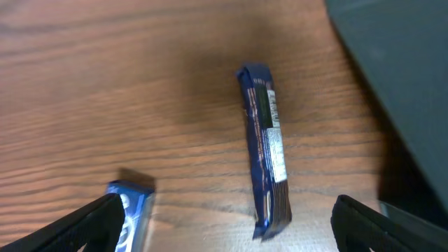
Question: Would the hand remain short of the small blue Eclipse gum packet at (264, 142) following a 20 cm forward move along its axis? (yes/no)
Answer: No

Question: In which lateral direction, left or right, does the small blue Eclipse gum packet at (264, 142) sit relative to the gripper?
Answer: right

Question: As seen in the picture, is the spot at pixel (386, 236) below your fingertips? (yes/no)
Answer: Yes

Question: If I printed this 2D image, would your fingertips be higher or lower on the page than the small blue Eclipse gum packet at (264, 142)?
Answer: Lower

